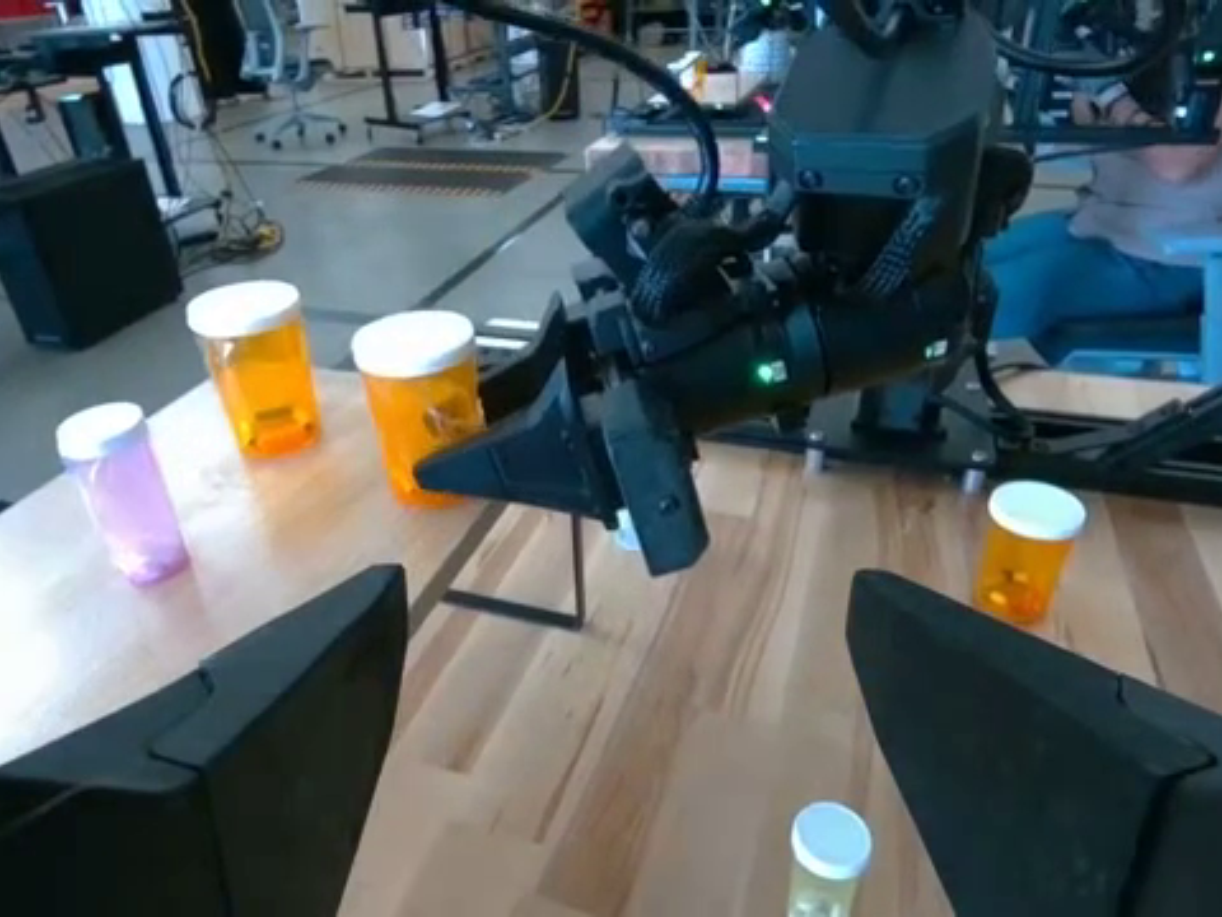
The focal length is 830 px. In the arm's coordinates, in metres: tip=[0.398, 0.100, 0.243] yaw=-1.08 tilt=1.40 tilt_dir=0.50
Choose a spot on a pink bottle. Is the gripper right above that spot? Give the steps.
Pink bottle: pixel (103, 444)
Going straight down, the gripper lands: below the image
Gap right in the image ~ -0.168 m
Gap up in the image ~ 0.151 m
Image right, in the arm's axes = (cos(yaw), sin(yaw)) = (cos(-1.08), sin(-1.08)) = (0.471, -0.882)
Image up, in the arm's axes = (-sin(yaw), cos(yaw)) = (0.882, 0.471)
Move = gap right * image right + gap up * image up = -0.168 * (0.471, -0.882) + 0.151 * (0.882, 0.471) = (0.054, 0.219) m
Target = tip + move = (0.398, 0.100) + (0.054, 0.219) = (0.452, 0.319) m
Distance to move = sqrt(0.054**2 + 0.219**2) = 0.226 m
Lined up (within 0.02 m)? 0.226 >= 0.02, so no
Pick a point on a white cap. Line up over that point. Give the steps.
White cap: pixel (1037, 510)
Going straight down, the gripper lands: below the image
Gap right in the image ~ 0.224 m
Gap up in the image ~ 0.279 m
Image right, in the arm's axes = (cos(yaw), sin(yaw)) = (cos(-1.08), sin(-1.08)) = (0.471, -0.882)
Image up, in the arm's axes = (-sin(yaw), cos(yaw)) = (0.882, 0.471)
Move = gap right * image right + gap up * image up = 0.224 * (0.471, -0.882) + 0.279 * (0.882, 0.471) = (0.352, -0.066) m
Target = tip + move = (0.398, 0.100) + (0.352, -0.066) = (0.750, 0.034) m
Distance to move = sqrt(0.352**2 + (-0.066)**2) = 0.358 m
Lined up already (within 0.02 m)? 0.358 >= 0.02, so no
